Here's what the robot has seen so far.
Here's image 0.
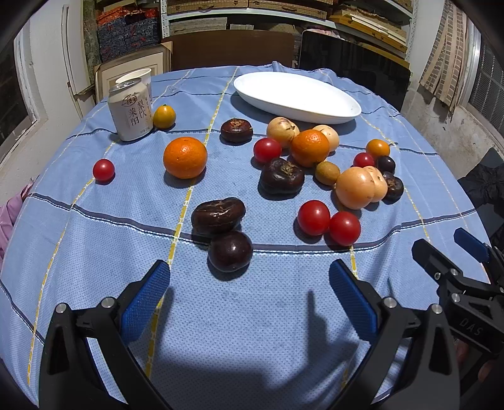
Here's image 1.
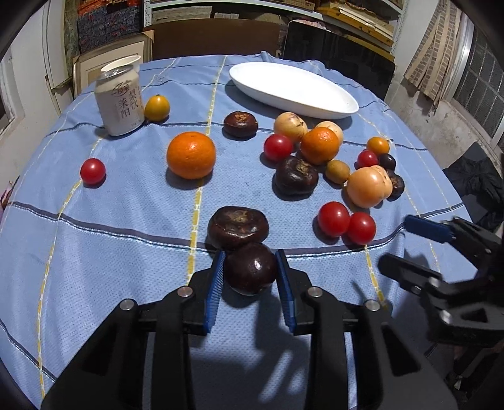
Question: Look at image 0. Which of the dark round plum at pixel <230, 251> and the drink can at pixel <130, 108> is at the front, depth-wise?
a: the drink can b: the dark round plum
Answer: b

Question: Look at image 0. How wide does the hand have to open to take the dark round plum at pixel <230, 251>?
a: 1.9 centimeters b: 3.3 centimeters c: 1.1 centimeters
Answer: b

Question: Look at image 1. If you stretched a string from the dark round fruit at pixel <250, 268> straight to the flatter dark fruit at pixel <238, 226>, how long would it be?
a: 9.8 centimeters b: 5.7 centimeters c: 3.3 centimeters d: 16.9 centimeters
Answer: c

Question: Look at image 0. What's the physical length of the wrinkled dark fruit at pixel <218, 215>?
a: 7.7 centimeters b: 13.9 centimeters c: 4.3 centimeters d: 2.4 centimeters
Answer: c

